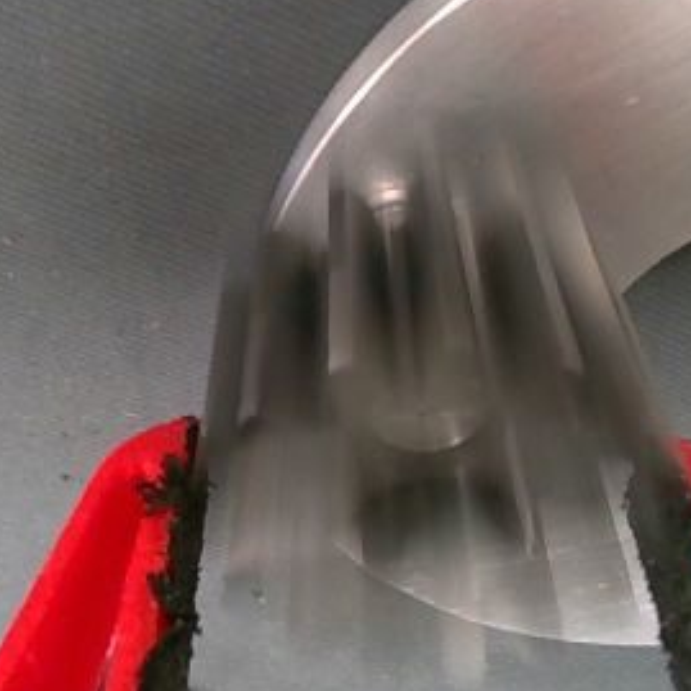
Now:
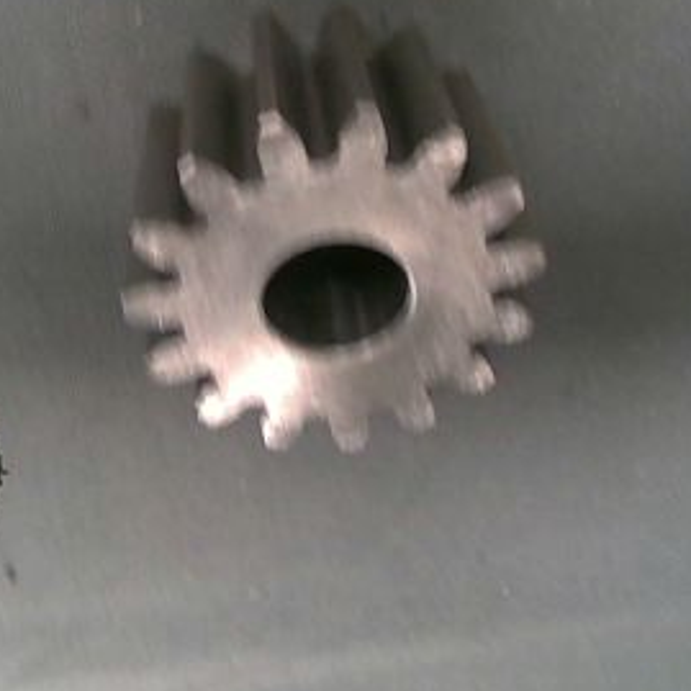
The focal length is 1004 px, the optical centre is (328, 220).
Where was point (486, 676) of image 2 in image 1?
out of view
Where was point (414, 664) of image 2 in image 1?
out of view
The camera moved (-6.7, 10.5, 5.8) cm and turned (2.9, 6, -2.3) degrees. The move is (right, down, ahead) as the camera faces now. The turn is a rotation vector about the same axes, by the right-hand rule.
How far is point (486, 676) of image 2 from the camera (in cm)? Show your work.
In image 1: out of view, so can't triangulate
Depth by eye ≈ 18.2 cm
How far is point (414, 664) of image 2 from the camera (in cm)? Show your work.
In image 1: out of view, so can't triangulate
Depth by eye ≈ 17.8 cm
